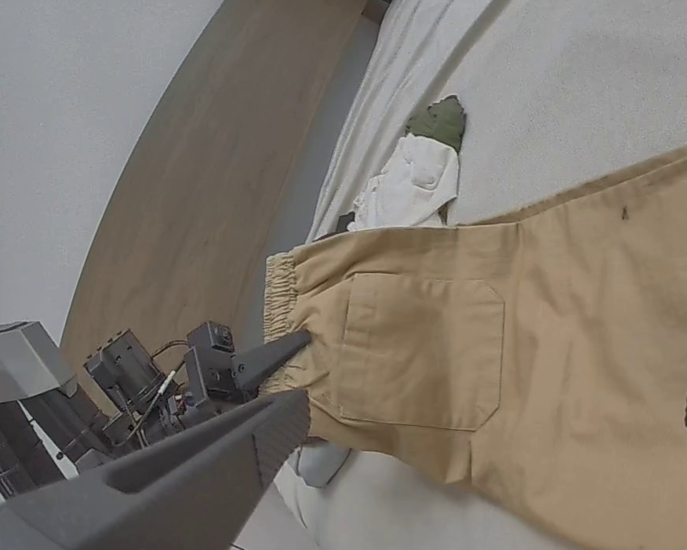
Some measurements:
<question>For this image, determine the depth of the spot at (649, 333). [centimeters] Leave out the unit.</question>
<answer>19.7</answer>
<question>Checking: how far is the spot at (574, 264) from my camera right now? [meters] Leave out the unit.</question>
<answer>0.267</answer>
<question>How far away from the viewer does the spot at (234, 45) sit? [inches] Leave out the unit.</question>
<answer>42.6</answer>
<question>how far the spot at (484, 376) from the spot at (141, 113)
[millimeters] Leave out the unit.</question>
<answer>1088</answer>
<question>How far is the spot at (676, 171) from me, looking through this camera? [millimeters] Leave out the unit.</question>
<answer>190</answer>
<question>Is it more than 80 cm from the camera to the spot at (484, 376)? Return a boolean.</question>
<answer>false</answer>
